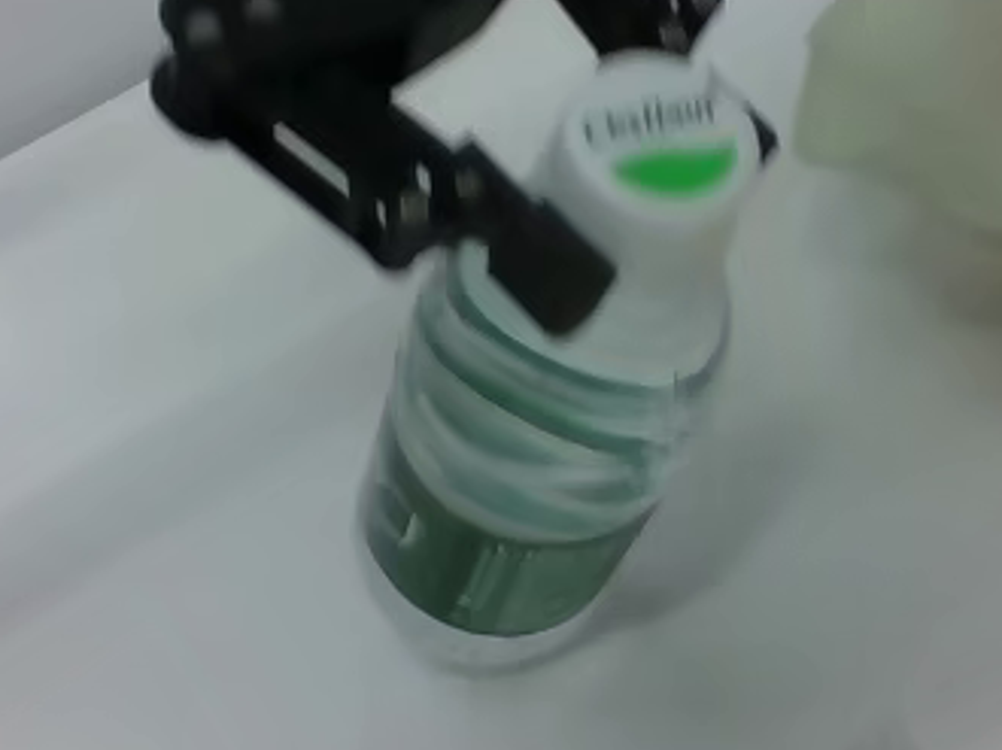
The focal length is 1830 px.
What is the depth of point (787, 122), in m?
0.599
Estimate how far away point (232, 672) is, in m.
0.459
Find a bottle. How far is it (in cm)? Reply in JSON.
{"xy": [526, 450], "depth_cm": 33.4}
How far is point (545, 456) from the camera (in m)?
0.335
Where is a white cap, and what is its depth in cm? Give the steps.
Position in the image: (654, 159)
Endpoints: (559, 126), (742, 200)
Apparent size = sqrt((742 - 559)**2 + (200 - 126)**2) = 197 px
Actual size ~ 3.3 cm
Distance = focal length * actual size / apparent size = 1830 * 3.3 / 197 = 30.7 cm
